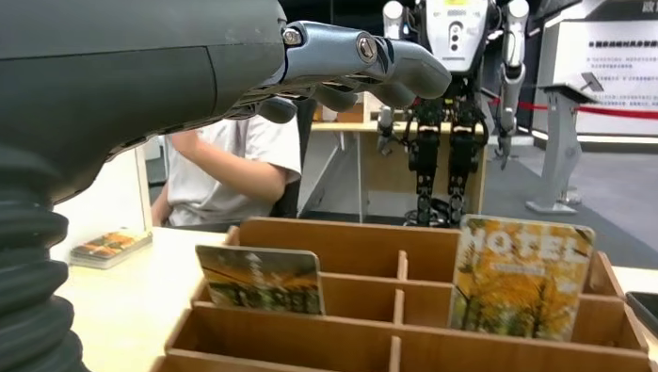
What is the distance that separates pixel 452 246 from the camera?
0.685 feet

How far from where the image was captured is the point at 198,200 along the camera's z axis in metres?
0.92

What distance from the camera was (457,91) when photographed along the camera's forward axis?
2144mm

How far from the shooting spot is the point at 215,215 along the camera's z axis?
0.93 metres
